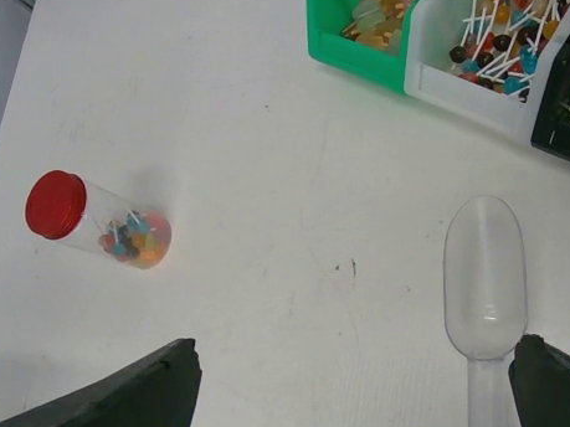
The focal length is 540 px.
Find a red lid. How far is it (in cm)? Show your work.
Location: (57, 199)
Edge pixels: (44, 237), (66, 172)
Span in pixels = √((66 - 44)² + (237 - 172)²) = 69 px
True span ≈ 6.2 cm
Depth = focal length · true span / span in pixels = 540 · 6.2 / 69 = 48.5 cm
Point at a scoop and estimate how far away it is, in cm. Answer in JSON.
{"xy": [484, 272], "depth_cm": 42.4}
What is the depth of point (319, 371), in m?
0.47
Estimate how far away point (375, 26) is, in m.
0.50
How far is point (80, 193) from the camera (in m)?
0.48
